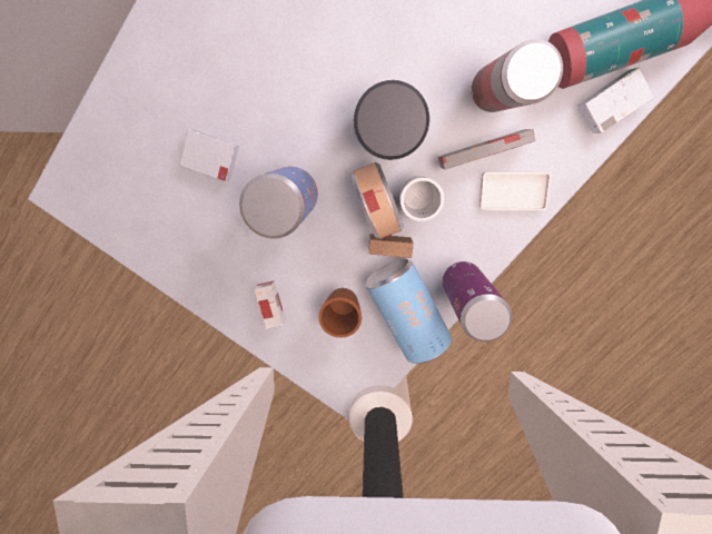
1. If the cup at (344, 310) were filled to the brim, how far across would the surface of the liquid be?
5cm
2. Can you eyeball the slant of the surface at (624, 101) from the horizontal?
0°
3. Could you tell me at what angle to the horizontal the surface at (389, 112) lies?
0°
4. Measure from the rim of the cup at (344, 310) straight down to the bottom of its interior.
5cm
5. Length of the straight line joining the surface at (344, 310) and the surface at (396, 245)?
12cm
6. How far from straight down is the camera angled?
17°
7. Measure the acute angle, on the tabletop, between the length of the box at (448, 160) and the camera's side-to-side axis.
18°
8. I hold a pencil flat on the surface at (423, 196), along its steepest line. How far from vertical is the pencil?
90°
